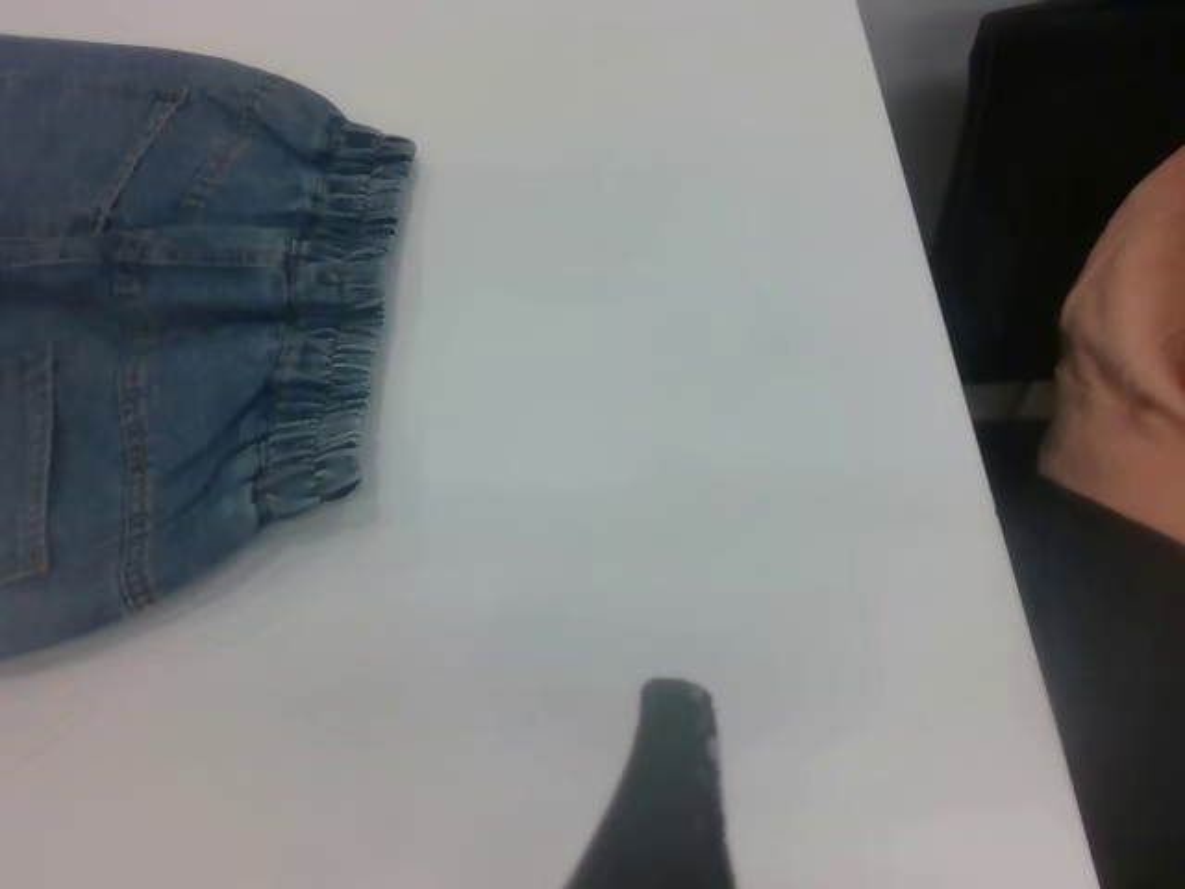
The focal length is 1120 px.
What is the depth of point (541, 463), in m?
0.457
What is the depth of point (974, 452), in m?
0.456
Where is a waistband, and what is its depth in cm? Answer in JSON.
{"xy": [332, 315], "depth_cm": 49.6}
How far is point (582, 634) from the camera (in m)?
0.418
